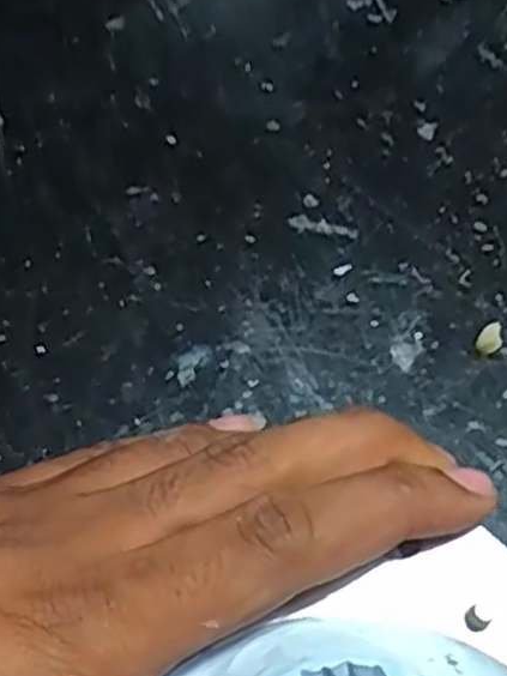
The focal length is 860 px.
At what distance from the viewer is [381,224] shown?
281 mm

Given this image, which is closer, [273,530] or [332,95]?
[273,530]

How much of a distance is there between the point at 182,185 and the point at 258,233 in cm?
3.0

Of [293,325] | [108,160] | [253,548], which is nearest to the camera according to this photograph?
[253,548]

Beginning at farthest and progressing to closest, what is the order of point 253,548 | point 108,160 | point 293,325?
1. point 108,160
2. point 293,325
3. point 253,548

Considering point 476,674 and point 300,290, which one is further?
point 300,290

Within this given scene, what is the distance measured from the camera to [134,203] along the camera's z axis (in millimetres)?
275

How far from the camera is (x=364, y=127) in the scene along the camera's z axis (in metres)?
0.303

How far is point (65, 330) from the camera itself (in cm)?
24.9

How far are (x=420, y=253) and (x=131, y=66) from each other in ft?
0.382

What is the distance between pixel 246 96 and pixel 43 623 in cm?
20.7

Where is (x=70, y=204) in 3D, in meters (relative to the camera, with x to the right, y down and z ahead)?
(-0.057, -0.040, 0.273)

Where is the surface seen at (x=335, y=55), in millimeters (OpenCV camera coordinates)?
(25, -91, 319)

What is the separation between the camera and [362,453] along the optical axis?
18.3 centimetres

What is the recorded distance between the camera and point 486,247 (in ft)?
0.909

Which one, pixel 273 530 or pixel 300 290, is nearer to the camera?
pixel 273 530

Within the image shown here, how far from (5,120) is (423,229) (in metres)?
0.137

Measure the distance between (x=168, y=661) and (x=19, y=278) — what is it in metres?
0.141

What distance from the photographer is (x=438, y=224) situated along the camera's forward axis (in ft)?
0.922

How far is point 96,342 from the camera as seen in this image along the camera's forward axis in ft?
0.812

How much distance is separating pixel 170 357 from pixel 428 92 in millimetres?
133

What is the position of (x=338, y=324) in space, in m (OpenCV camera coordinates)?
(0.024, -0.003, 0.258)

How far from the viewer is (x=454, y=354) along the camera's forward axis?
255 mm
